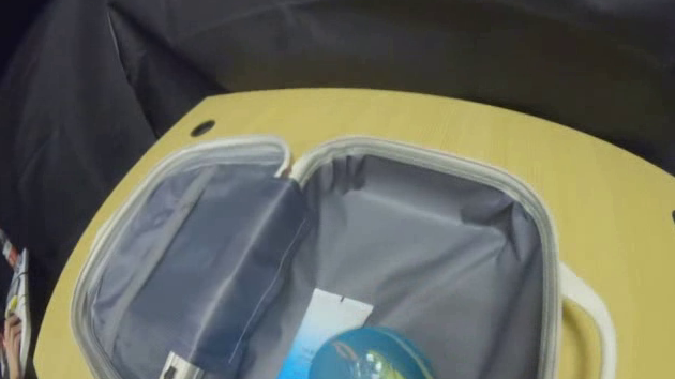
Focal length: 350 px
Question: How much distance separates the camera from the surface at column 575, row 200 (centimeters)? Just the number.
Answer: 36.6

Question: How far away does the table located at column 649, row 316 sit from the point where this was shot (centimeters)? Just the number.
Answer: 23.6

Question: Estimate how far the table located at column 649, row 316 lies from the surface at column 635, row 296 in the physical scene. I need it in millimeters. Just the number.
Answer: 31

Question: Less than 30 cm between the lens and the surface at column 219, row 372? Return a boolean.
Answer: True

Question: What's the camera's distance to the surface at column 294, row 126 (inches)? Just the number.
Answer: 21.4

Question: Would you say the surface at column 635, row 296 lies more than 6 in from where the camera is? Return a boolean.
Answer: True

